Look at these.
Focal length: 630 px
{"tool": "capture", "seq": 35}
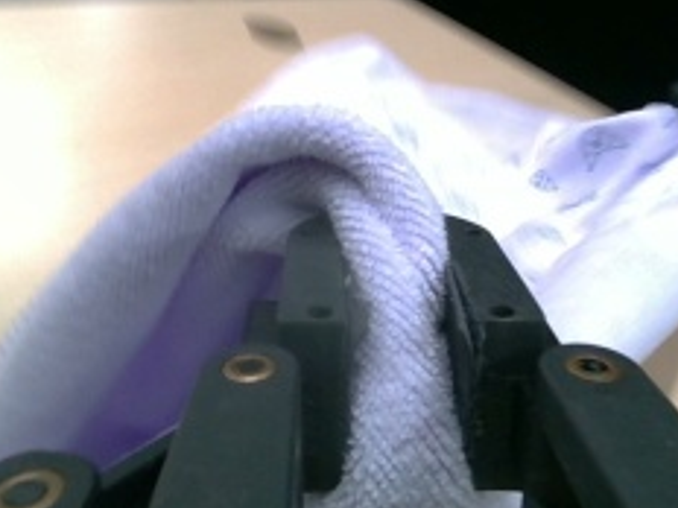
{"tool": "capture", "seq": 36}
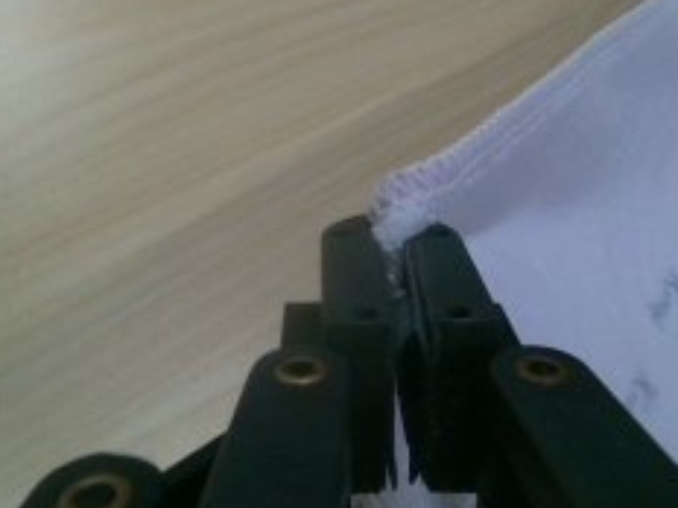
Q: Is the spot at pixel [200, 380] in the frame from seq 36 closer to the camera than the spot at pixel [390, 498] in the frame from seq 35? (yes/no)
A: no
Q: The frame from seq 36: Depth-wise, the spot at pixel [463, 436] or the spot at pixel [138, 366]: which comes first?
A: spot at pixel [463, 436]
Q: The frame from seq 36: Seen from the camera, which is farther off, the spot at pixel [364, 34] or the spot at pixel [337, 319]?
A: spot at pixel [364, 34]
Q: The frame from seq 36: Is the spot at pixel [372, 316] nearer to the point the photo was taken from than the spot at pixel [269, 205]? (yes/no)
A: yes
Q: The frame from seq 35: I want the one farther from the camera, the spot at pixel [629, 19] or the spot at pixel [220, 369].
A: spot at pixel [629, 19]
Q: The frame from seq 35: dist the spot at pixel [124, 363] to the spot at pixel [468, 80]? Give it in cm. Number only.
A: 53.9
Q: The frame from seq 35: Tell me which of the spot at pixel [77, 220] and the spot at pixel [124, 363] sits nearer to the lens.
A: spot at pixel [124, 363]
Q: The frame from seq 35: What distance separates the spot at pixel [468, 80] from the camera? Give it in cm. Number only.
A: 60.8
